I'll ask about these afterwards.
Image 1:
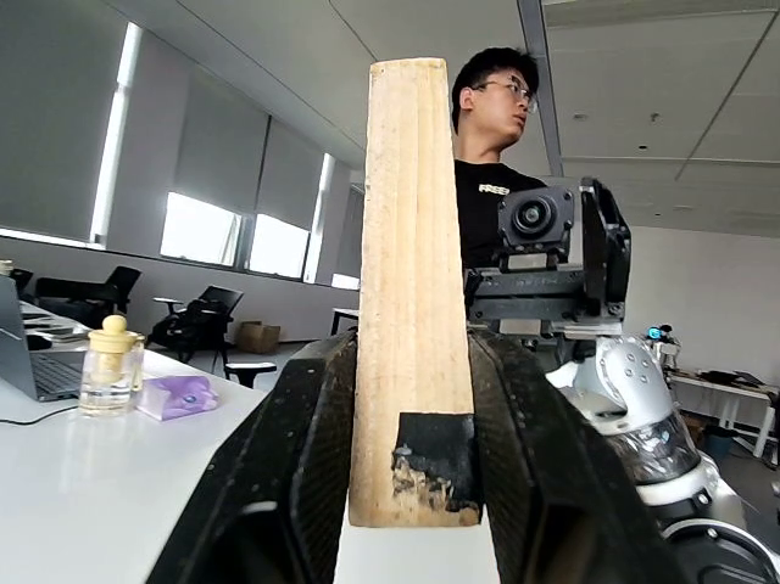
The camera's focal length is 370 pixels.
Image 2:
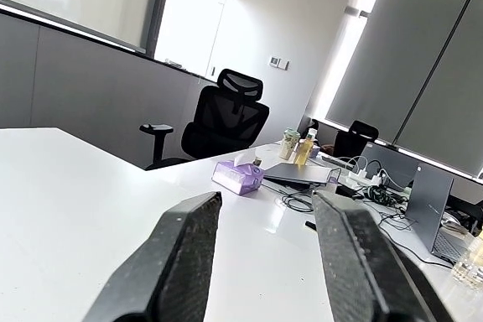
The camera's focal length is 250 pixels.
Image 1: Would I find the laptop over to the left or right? Left.
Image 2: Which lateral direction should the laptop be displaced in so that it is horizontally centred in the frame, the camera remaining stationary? Left.
